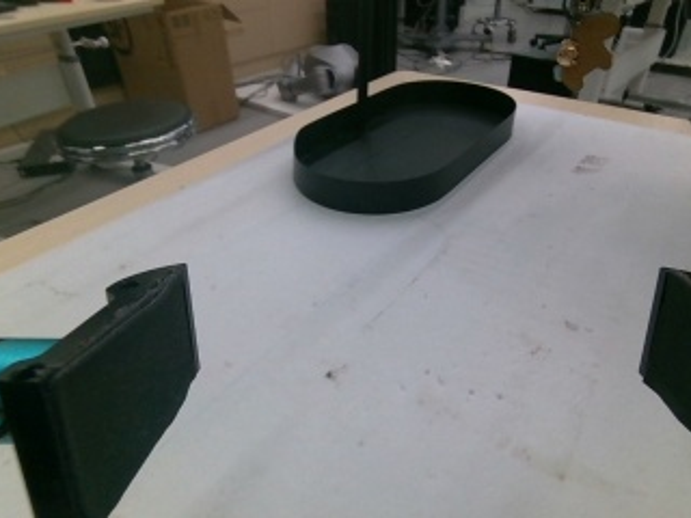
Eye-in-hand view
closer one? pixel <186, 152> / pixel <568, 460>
It's pixel <568, 460>.
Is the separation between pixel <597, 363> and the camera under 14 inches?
Yes.
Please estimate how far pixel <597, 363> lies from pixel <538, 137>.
That's roughly 12.9 inches.
